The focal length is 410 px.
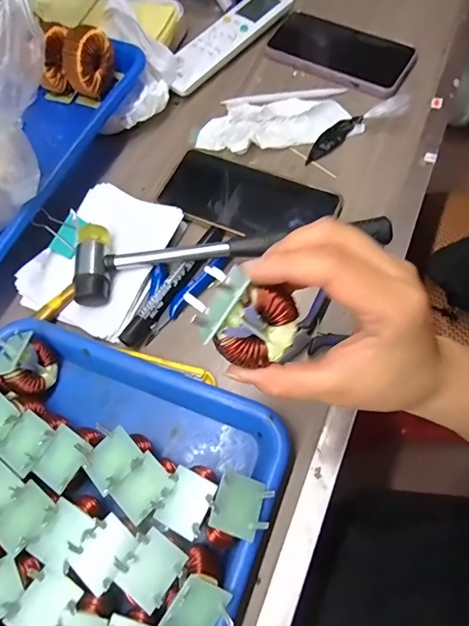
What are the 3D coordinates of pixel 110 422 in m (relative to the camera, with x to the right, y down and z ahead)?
(-0.096, 0.084, 0.318)

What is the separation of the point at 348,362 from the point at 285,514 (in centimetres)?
15.5

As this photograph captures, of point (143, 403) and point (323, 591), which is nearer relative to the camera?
point (143, 403)

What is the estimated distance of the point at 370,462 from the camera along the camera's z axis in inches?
16.30

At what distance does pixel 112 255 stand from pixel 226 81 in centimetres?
26.0

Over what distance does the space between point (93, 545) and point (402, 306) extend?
0.230 metres

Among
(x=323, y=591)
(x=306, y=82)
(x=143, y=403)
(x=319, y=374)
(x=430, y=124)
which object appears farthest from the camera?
(x=306, y=82)

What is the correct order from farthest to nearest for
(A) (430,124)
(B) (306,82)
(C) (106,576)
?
(B) (306,82) → (A) (430,124) → (C) (106,576)

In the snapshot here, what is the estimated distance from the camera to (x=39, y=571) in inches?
9.77

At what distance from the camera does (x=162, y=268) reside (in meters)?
0.362

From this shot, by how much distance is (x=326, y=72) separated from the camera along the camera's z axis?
451mm

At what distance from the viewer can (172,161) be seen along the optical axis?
1.408ft

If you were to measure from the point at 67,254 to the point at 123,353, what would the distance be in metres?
0.120

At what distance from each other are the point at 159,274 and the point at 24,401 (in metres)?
0.144

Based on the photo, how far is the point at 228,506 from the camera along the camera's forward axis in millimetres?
255

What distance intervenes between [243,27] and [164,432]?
17.66 inches

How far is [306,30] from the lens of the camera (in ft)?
1.561

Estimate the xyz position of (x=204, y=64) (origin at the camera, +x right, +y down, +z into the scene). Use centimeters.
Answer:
(-3.3, -27.2, 45.1)

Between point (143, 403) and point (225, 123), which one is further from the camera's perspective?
point (225, 123)

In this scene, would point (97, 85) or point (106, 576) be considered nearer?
point (106, 576)

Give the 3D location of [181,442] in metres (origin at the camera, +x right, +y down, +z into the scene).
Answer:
(-0.040, 0.098, 0.311)

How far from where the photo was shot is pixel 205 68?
1.479 ft

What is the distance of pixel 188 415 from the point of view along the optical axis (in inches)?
12.58
